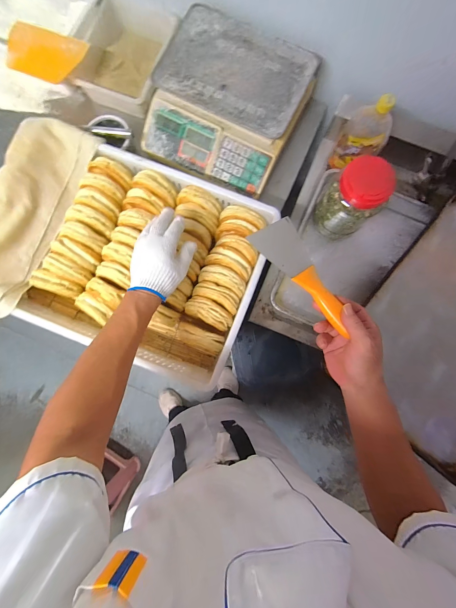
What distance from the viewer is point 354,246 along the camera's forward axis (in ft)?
2.29

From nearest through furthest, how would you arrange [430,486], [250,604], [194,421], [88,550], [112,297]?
[250,604], [88,550], [430,486], [112,297], [194,421]

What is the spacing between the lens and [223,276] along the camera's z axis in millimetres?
552

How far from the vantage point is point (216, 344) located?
546 mm

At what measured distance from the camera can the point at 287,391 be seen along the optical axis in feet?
4.66

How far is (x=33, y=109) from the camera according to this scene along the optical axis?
0.73m

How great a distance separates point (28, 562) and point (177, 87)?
0.82 meters

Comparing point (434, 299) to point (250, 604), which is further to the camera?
point (434, 299)

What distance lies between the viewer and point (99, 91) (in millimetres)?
658

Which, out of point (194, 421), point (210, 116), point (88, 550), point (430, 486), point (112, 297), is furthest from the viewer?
point (194, 421)

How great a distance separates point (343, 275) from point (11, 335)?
168.9cm

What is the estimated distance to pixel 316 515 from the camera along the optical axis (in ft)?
0.85

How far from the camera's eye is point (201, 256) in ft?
1.90

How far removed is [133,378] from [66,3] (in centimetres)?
145.3

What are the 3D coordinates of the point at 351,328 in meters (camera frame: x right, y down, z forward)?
(0.180, 0.035, 0.377)

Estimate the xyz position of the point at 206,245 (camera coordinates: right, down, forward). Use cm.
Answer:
(-4.9, -13.4, 59.3)

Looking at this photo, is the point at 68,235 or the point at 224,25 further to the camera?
the point at 224,25

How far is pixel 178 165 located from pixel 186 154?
3.4cm

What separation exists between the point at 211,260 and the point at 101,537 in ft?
1.52

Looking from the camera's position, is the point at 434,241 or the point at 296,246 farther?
the point at 434,241

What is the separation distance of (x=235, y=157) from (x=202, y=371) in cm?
52.4

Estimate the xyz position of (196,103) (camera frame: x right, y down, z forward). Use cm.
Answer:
(-7.4, -47.1, 60.7)

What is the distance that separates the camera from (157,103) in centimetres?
63.0
